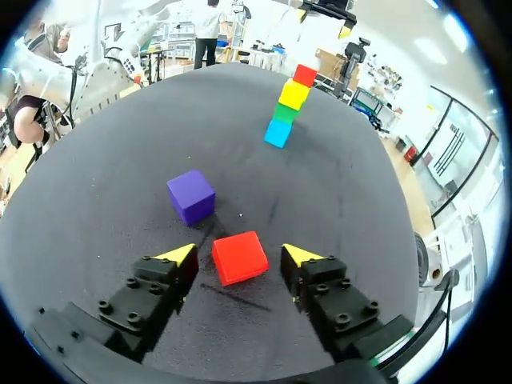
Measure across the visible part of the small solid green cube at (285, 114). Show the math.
Physical size ≈ 2.9 cm
Edges: (275, 110), (295, 118)
Size in the image = √((295 - 275)² + (118 - 110)²) = 22 px
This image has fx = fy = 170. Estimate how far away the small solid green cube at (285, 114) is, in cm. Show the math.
Depth = focal length × physical size / size in the image = 170 × 2.9 / 22 = 22.4 cm
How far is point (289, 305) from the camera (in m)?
0.11
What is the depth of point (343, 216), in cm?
18.2
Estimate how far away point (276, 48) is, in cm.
248.0
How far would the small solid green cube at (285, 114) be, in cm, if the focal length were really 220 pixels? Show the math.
Depth = focal length × physical size / size in the image = 220 × 2.9 / 22 = 29.0 cm
